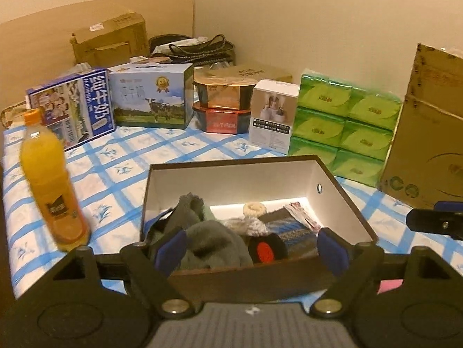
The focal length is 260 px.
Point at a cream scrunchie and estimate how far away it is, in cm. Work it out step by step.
Location: (254, 208)
Opposite edges: (243, 210), (266, 210)
Size in the image = 266 − 243 = 23 px
Physical size ≈ 4.9 cm
Distance = focal length × physical size ÷ size in the image = 260 × 4.9 ÷ 23 = 55.4 cm
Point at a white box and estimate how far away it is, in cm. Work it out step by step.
Location: (273, 121)
Opposite edges: (267, 145), (277, 81)
Size in the image = √((277 − 267)² + (145 − 81)²) = 65 px
Physical size ≈ 19.3 cm
Distance = focal length × physical size ÷ size in the image = 260 × 19.3 ÷ 65 = 77.2 cm
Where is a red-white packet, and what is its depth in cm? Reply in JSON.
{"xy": [299, 212], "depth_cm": 52.6}
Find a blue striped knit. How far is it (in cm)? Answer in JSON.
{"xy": [291, 230], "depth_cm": 47.5}
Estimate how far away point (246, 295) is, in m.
0.338
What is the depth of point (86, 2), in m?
1.048
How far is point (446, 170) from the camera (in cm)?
49.1
